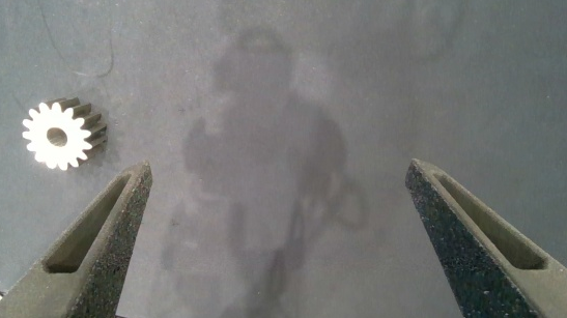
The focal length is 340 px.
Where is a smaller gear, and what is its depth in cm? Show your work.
Pixel: (64, 135)
Endpoints: (35, 158), (89, 104)
Size in pixels = sqrt((89 - 35)**2 + (158 - 104)**2) = 76 px
True size ~ 5.7 cm
Depth = focal length * true size / size in pixels = 340 * 5.7 / 76 = 25.5 cm
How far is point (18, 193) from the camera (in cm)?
29.6
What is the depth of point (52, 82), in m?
0.260
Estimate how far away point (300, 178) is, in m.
0.287
